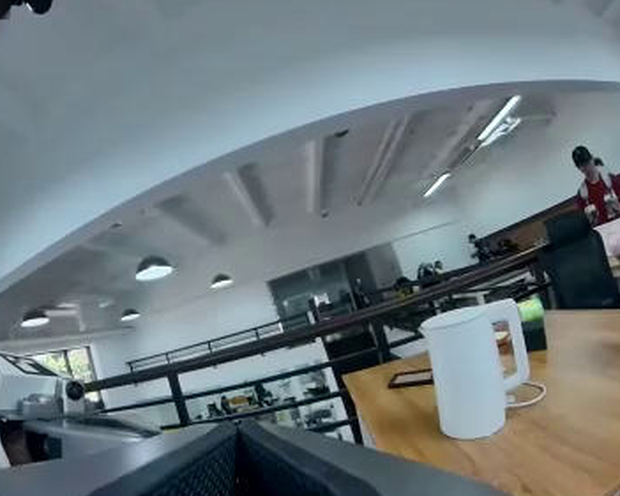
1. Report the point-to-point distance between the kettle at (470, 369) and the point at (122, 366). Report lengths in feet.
Roughly 24.6 feet.
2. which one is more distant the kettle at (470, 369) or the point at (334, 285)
the point at (334, 285)
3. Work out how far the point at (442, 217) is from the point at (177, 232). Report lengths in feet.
Around 20.3 feet.
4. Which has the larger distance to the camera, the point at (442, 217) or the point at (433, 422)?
Looks like the point at (442, 217).
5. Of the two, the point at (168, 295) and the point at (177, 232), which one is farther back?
The point at (168, 295) lies farther out.
